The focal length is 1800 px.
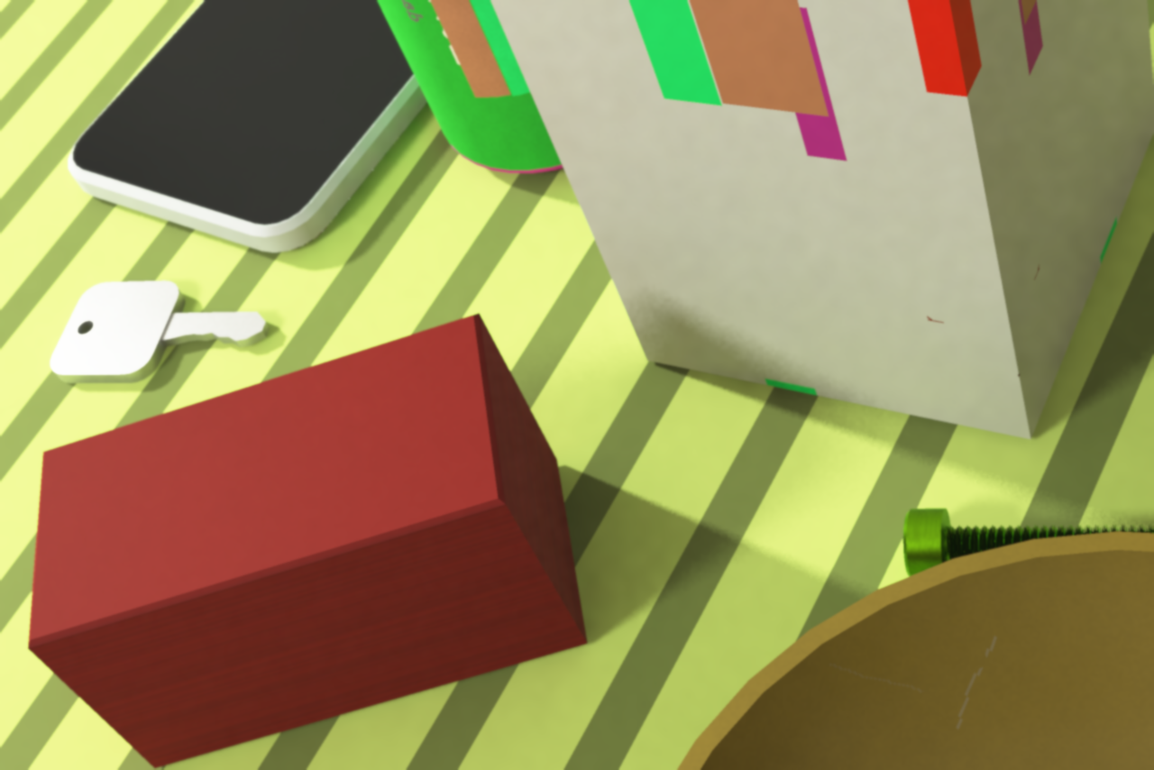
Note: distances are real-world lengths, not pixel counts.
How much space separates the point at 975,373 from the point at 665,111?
0.067m

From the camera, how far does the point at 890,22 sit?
0.771 ft

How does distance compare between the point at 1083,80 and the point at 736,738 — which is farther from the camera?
the point at 1083,80

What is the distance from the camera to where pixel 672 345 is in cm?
32.6

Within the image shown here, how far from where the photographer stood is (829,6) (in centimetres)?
23.8

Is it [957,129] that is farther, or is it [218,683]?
[218,683]

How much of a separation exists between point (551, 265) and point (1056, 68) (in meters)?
0.118

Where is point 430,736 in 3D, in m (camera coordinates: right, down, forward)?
(-0.024, 0.058, 0.299)

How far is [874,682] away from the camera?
0.257m

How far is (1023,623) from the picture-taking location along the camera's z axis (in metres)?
0.256

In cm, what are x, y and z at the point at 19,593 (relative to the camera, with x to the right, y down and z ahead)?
(-10.7, 4.0, 34.7)

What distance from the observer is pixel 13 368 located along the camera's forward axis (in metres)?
0.388

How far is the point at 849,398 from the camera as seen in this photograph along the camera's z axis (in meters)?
0.314

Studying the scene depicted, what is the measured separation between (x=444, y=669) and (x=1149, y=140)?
6.27 inches

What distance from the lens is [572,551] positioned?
31.4 centimetres

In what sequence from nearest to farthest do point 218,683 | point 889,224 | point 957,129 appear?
point 957,129
point 889,224
point 218,683

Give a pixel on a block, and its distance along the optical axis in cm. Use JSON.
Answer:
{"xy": [305, 547], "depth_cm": 27.4}

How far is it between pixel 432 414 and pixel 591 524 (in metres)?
0.046
